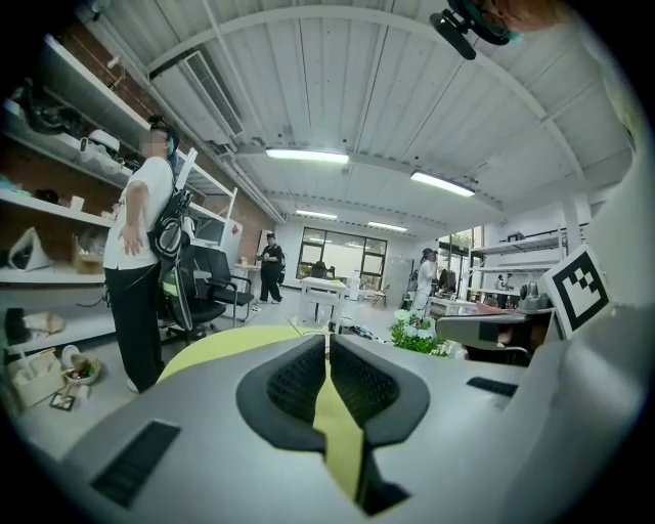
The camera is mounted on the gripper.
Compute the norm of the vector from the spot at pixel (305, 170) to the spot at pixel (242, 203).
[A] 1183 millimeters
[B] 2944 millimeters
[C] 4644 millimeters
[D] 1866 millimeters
[D] 1866 millimeters
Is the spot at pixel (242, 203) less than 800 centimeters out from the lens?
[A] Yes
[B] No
[A] Yes
